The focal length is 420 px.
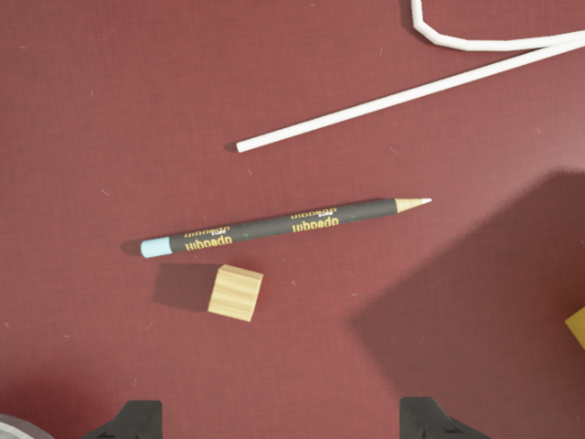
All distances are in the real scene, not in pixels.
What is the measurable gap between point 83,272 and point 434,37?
0.716 ft

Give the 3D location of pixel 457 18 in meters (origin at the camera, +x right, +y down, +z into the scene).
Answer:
(0.086, -0.104, 0.220)

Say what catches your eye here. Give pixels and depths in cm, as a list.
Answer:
- pen (277,226): 21.3 cm
- cube (235,293): 20.1 cm

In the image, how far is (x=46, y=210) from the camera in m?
0.221

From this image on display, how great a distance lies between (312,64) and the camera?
0.722 feet

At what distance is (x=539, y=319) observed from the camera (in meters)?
0.222

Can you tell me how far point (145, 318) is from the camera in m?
0.222

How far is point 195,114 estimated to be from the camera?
22.0 centimetres

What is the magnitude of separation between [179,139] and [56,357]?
0.132 metres

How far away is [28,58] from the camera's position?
0.220m

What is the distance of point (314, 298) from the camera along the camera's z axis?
8.73 inches

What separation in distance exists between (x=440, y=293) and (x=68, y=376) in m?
0.201

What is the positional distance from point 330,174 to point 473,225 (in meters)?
0.080

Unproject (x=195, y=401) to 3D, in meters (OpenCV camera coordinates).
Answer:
(-0.051, 0.096, 0.223)

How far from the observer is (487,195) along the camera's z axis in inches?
8.70
